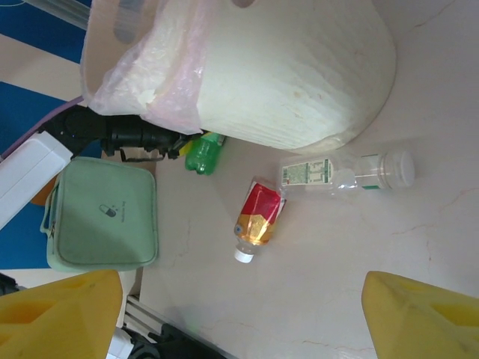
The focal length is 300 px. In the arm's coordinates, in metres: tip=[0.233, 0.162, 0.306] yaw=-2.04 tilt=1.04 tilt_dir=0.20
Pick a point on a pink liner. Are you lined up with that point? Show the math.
Pink liner: at (161, 83)
Where the gripper would land, going straight down: (458, 271)
Error right in the picture ≈ -0.099 m
Error up in the picture ≈ 0.128 m
Picture right, in the arm's axes = (cos(yaw), sin(yaw)) = (cos(-2.04), sin(-2.04)) = (-0.452, -0.892)
Picture up, in the arm's axes = (-sin(yaw), cos(yaw)) = (0.892, -0.452)
Move = error right × picture right + error up × picture up = -0.099 × (-0.452, -0.892) + 0.128 × (0.892, -0.452) = (0.159, 0.030) m
Goal = tip + move = (0.233, 0.162) + (0.159, 0.030) = (0.392, 0.192) m
Length of the move = √(0.159² + 0.030²) = 0.162 m
Lined up (within 0.02 m)? 0.162 ≥ 0.02, so no
